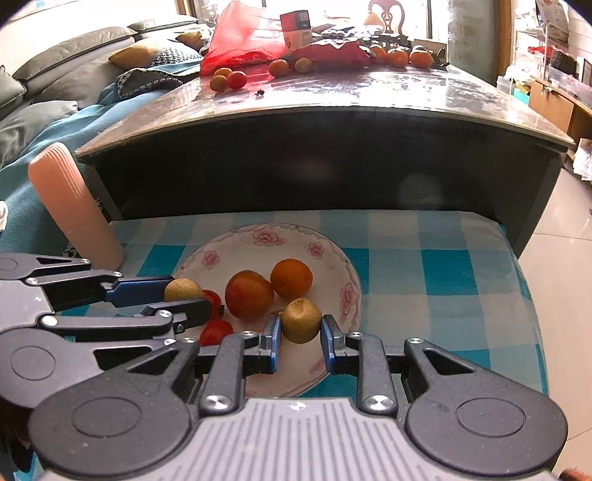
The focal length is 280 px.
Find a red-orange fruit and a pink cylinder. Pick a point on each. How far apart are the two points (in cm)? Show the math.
Red-orange fruit: pixel (249, 294), depth ≈ 21.9 cm
Pink cylinder: pixel (74, 207), depth ≈ 23.0 cm
Difference across the image ≈ 22.7 cm
Depth difference = 23.0 − 21.9 = 1.1 cm
Total distance = √(difference across the image² + depth difference²) = √(22.7² + 1.1²) = 22.7 cm
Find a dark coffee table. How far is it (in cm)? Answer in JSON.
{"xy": [333, 111], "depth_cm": 21.6}
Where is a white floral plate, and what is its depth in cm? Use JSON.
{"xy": [333, 259], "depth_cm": 24.6}
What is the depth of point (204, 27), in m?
1.308
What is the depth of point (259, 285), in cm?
22.2
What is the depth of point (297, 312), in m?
0.134
